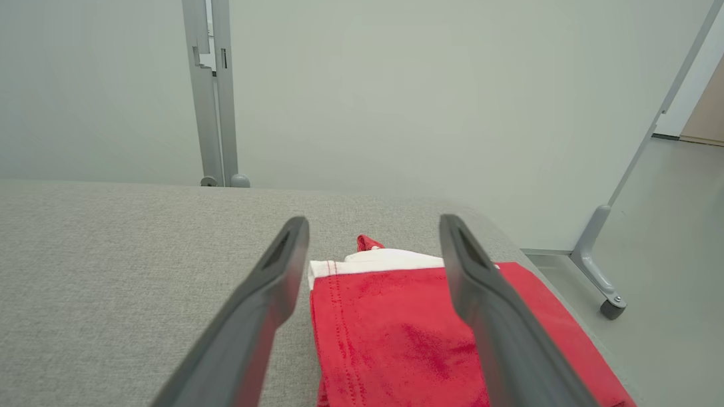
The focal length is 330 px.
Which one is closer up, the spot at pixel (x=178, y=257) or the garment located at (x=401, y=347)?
the garment located at (x=401, y=347)
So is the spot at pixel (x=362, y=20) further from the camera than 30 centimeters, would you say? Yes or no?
yes
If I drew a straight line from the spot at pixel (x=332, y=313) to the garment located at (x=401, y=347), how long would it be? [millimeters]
46 millimeters
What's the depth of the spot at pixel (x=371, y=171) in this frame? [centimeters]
73.0 centimeters
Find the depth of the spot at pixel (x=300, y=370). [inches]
8.8 inches
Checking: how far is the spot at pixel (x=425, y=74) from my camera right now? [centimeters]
62.4 centimeters
